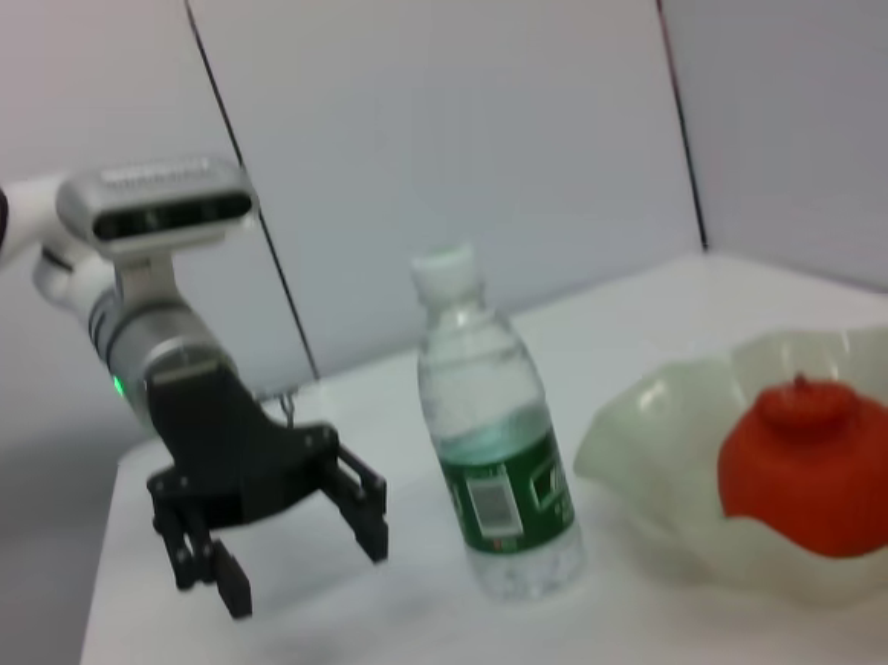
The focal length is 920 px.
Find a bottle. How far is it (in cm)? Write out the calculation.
Location: (499, 444)
Endpoints: (442, 252), (537, 597)
Apparent span = sqrt((537 - 442)**2 + (597 - 252)**2) = 358 px
True span ~ 17.7 cm
Distance = focal length * true span / apparent span = 920 * 17.7 / 358 = 45.5 cm
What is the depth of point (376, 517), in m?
0.416
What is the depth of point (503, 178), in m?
0.871
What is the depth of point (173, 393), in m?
0.421
